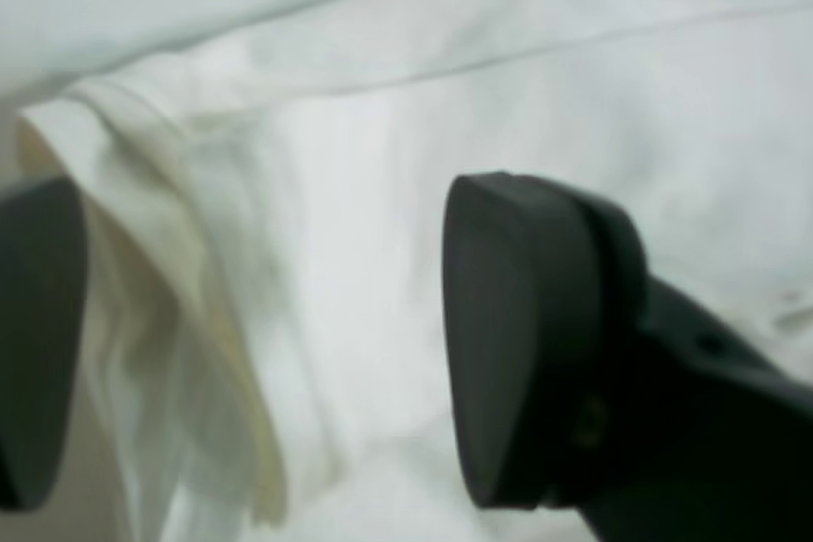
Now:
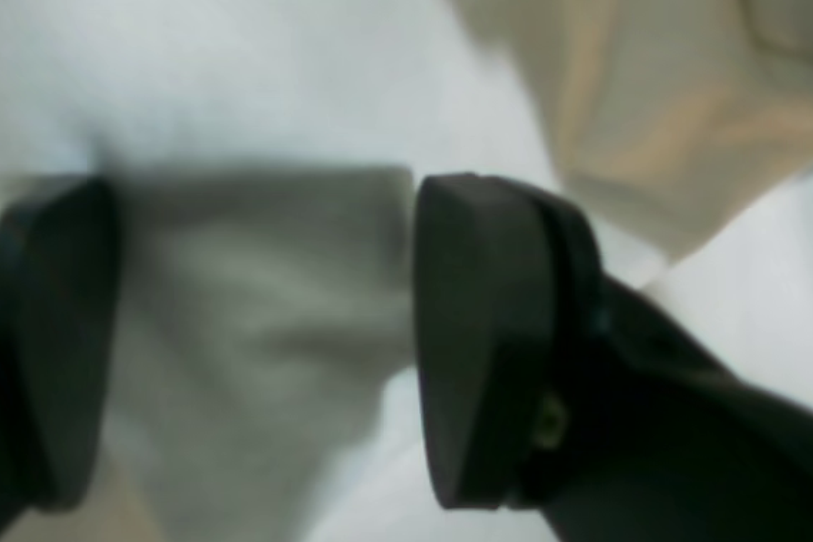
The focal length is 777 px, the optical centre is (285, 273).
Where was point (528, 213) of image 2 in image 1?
on the gripper
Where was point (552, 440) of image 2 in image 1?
on the gripper
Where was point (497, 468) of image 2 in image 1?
on the gripper
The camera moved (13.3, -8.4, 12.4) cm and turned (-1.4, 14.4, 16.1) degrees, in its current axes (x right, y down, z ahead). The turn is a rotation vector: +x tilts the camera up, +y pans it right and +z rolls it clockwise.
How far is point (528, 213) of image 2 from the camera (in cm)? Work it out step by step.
Same point in image 1: it moves with the camera, so can't triangulate
Depth by eye ≈ 8.8 cm
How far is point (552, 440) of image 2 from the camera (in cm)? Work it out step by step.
Same point in image 1: it moves with the camera, so can't triangulate
Depth by eye ≈ 8.7 cm
